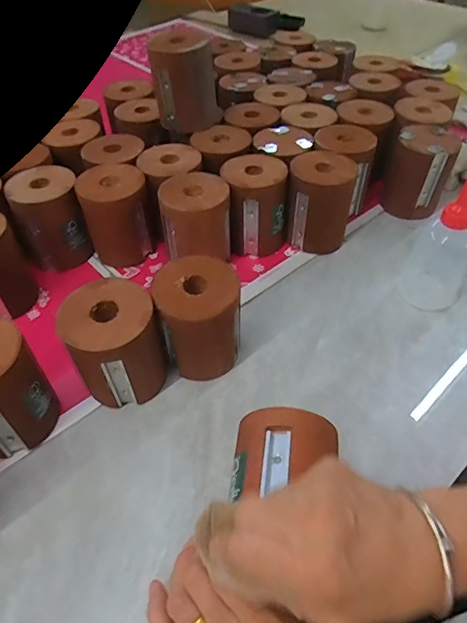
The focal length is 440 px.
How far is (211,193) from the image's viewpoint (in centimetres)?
48.6

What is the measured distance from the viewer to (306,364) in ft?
1.483

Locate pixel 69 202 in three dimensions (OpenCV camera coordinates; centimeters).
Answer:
(-18.8, -12.5, 51.0)

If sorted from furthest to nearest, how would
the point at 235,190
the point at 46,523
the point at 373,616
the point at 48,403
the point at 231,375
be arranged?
1. the point at 235,190
2. the point at 231,375
3. the point at 48,403
4. the point at 46,523
5. the point at 373,616

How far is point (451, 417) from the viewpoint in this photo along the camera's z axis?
0.410 m

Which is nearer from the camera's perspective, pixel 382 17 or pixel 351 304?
pixel 351 304

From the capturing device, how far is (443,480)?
372 millimetres

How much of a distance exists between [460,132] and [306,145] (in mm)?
401

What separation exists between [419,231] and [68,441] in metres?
0.502

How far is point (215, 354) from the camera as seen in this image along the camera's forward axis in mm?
414

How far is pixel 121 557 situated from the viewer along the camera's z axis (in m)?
0.339

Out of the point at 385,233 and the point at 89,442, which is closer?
the point at 89,442

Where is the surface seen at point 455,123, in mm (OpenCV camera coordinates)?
(405, -341, 808)

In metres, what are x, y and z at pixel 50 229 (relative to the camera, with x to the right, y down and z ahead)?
(-0.212, -0.095, 0.516)

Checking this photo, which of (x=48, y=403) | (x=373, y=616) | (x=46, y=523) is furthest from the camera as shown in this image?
(x=48, y=403)

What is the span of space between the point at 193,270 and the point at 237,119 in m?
0.329

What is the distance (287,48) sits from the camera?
820mm

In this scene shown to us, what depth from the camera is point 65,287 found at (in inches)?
21.36

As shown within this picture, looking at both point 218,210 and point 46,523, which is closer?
point 46,523

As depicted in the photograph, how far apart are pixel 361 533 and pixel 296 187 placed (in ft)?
1.275

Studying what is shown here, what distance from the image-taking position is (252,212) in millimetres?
523

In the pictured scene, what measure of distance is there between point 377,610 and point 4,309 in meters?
0.453

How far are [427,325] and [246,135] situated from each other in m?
0.331
